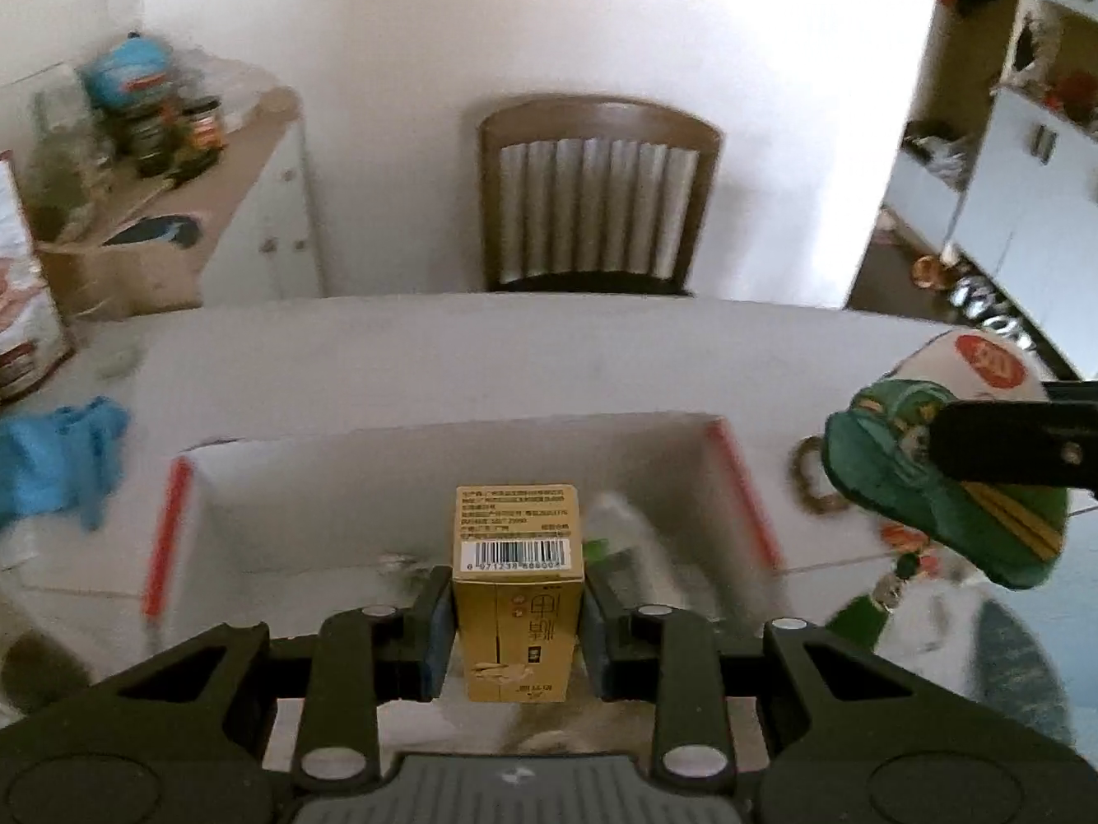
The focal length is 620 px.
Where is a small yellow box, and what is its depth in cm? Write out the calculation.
Position in the image: (519, 574)
Endpoints: (454, 593), (582, 593)
Span in pixels = 582 - 454 = 128 px
Actual span ≈ 2.7 cm
Distance from the camera = focal length × actual span / span in pixels = 620 × 2.7 / 128 = 13.1 cm
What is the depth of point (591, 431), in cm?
30.5
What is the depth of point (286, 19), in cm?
83.3
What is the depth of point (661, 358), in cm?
50.9
